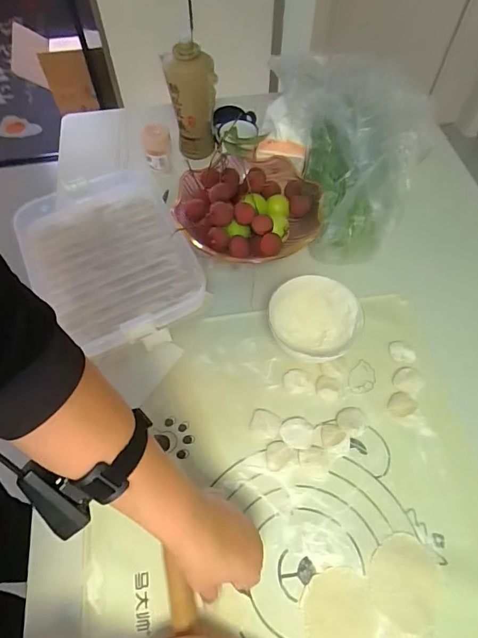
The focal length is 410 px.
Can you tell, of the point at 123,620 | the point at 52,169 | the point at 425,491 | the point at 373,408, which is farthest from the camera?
the point at 52,169

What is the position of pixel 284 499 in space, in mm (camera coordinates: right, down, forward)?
(56, 223, 512)

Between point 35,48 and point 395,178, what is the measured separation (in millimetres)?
1483

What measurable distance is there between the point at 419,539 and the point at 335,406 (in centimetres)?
17.8

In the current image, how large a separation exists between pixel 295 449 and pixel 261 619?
0.184 m

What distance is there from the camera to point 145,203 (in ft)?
2.241

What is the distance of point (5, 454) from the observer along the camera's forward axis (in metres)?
0.341

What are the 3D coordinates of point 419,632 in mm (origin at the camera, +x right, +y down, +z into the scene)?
(192, 333, 441)

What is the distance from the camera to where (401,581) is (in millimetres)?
462

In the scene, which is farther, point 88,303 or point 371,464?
point 88,303

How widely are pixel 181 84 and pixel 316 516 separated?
25.93 inches

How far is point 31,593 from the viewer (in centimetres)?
45.0

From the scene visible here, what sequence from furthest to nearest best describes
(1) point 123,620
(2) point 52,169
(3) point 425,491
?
(2) point 52,169, (3) point 425,491, (1) point 123,620

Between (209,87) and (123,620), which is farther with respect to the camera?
(209,87)

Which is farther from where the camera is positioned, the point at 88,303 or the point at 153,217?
the point at 153,217

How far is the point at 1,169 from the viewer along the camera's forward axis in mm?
1719

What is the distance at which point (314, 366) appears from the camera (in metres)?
0.588

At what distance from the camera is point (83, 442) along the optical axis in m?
0.325

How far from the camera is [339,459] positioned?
0.533 m

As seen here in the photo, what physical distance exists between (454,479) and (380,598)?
0.169 m

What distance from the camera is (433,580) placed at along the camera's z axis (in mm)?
465

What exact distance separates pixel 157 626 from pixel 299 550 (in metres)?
0.173

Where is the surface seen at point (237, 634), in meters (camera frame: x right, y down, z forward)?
(-0.001, 0.333, 0.439)
